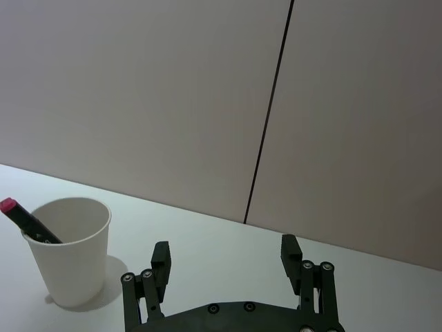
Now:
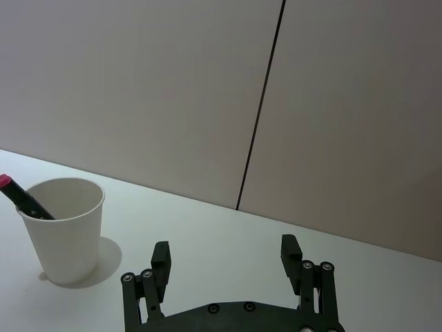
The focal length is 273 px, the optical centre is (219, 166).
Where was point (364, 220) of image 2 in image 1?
[377, 232]
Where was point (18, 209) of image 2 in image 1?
[23, 233]
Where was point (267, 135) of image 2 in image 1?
[274, 148]
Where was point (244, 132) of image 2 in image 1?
[251, 145]
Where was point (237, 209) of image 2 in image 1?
[244, 222]
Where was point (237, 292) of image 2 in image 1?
hidden
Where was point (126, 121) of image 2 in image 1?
[131, 136]
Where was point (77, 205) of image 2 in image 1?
[83, 225]
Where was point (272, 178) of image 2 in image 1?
[280, 190]
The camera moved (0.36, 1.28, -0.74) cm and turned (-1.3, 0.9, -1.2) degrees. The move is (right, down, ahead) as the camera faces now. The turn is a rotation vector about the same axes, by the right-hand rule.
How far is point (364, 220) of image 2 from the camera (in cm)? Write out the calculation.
Match in image 1: (377, 232)
Lens distortion: small
With the camera's turn undone = (377, 232) rotated by (1.3, -0.9, 1.2) degrees = (369, 228)
Parallax in y = 228 − 220 = 8 px, too small to triangulate
Estimated depth ≈ 47.5 cm
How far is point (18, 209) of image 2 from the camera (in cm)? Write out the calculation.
Match in image 1: (23, 233)
Lens distortion: small
With the camera's turn undone = (23, 233) rotated by (1.3, -0.9, 1.2) degrees = (16, 223)
Parallax in y = 223 − 209 = 14 px
Pixels from centre = 223 − 166 = 57 px
Depth = (focal length × move down − pixels from centre × move ahead) ÷ parallax = (273 × 1.28 − 57 × (-0.74)) ÷ 14 = (349.44 − (-42.18)) ÷ 14 = 391.62 ÷ 14 = 28.0 cm
